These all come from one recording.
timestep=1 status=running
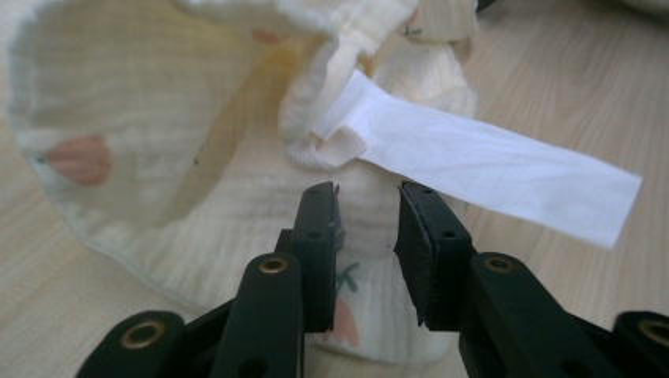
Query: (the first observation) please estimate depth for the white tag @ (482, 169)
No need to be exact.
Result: Its depth is about 12cm.
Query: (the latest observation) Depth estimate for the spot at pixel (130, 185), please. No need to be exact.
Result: It's roughly 9cm from the lens.
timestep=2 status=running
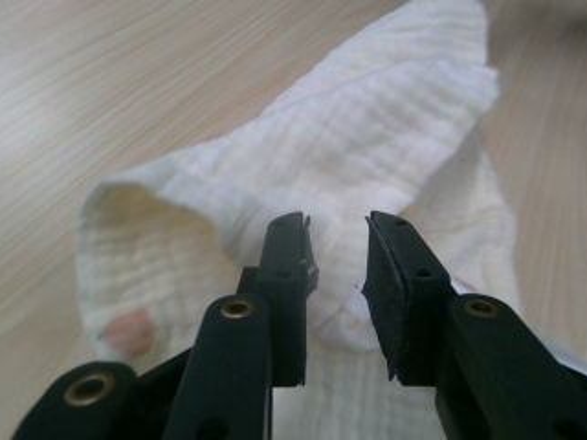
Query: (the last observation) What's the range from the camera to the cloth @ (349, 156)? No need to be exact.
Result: I'd say 16cm.
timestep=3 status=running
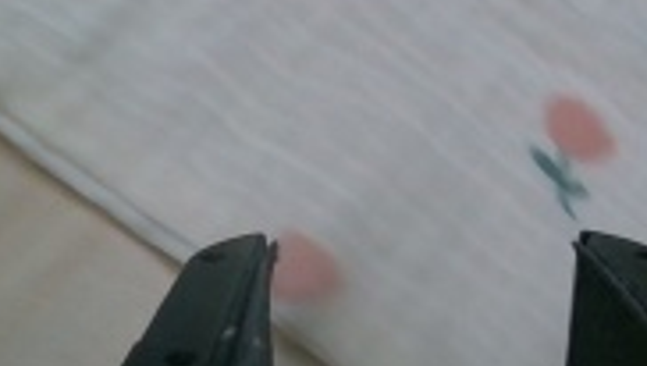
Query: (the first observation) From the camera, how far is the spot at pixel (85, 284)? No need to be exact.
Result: It's roughly 11cm from the lens.
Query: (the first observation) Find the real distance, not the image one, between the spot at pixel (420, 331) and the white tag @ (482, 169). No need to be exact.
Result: It's about 6cm.
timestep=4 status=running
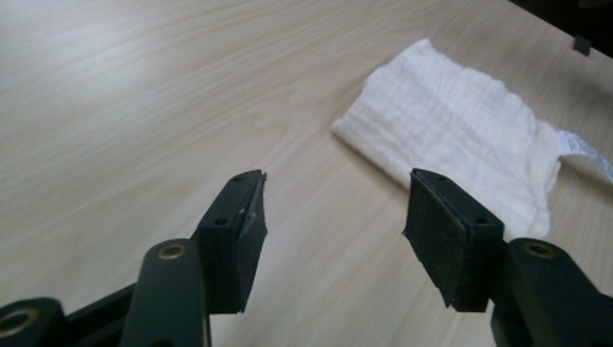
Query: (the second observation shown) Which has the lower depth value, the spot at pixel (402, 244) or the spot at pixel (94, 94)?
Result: The spot at pixel (402, 244), it seems.
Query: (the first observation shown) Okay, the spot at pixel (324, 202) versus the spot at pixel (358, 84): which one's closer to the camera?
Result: That would be the spot at pixel (324, 202).
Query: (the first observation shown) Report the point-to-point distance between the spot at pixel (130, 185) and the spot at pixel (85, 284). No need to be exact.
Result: That's roughly 4cm.
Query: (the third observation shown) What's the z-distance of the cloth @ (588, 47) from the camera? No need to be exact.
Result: I'd say 18cm.
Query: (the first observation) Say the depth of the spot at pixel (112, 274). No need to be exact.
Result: It's about 10cm away.
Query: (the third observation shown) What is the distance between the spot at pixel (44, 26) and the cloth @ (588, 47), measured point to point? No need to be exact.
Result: It's about 12cm.
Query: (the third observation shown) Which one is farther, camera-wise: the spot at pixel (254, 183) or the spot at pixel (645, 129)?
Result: The spot at pixel (645, 129).
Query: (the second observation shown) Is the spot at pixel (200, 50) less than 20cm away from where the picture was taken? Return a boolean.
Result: false
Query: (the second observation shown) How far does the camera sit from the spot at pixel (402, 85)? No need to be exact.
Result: About 16cm from the camera.
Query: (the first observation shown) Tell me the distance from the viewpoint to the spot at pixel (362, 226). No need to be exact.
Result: Maybe 12cm.
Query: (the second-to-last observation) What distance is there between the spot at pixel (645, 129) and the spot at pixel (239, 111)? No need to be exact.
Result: I get 9cm.
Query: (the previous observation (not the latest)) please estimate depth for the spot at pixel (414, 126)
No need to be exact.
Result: I'd estimate 16cm.
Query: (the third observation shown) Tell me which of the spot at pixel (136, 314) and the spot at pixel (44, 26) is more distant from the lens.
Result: The spot at pixel (44, 26) is more distant.
